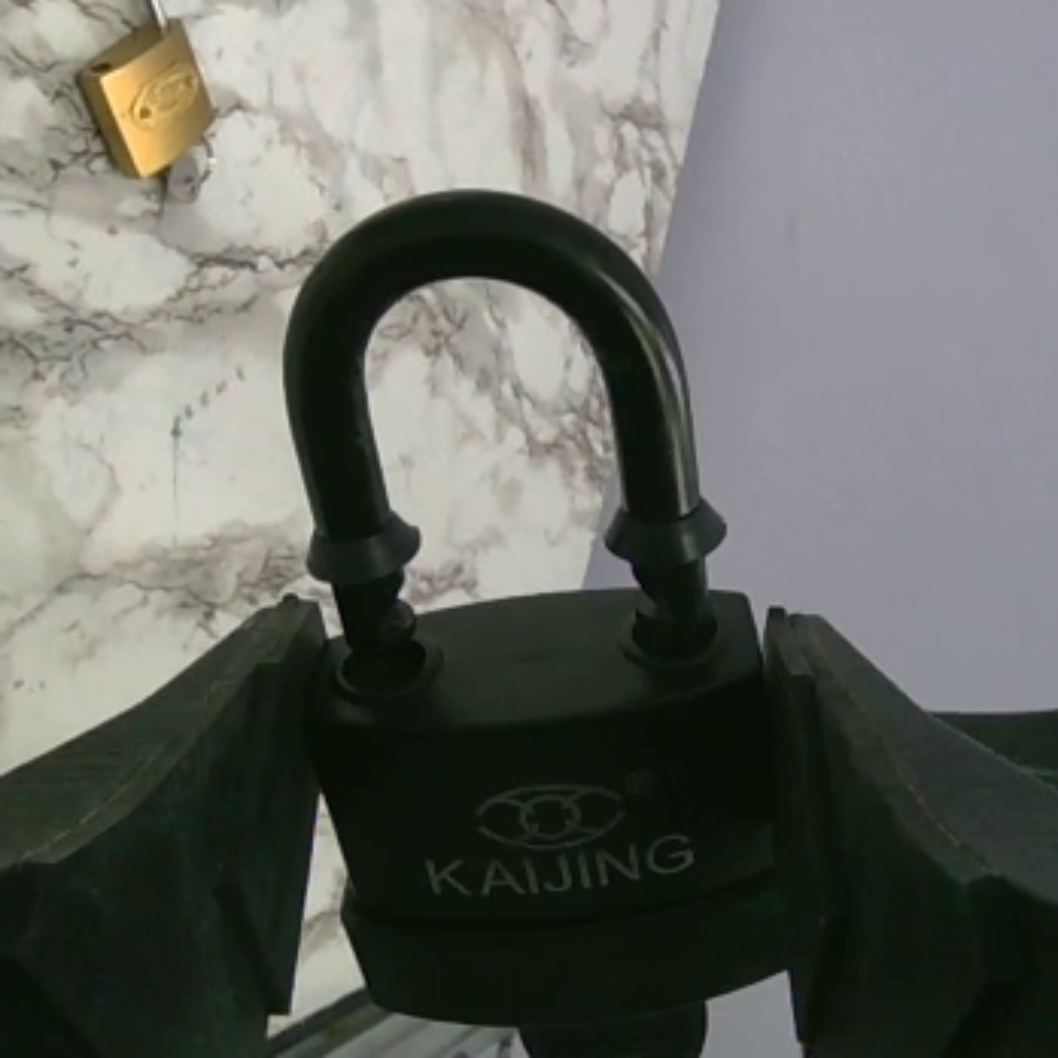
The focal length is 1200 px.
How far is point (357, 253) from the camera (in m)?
0.116
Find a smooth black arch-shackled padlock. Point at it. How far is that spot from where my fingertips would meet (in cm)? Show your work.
Where the fingertips would meet: pixel (548, 640), depth ≈ 14.9 cm
Smooth black arch-shackled padlock: pixel (542, 764), depth ≈ 13.2 cm
Ahead = object depth - fingertip depth = 13.2 - 14.9 = -1.7 cm
Right of the fingertips ≈ 0.0 cm
Down from the fingertips ≈ 1.2 cm
Straight-line distance = sqrt(ahead^2 + right^2 + down^2) = sqrt((-1.7)^2 + 0.0^2 + 1.2^2) = 2.1 cm
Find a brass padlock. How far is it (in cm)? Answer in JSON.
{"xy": [144, 86], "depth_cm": 32.6}
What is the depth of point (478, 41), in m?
0.504
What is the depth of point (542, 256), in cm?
11.3
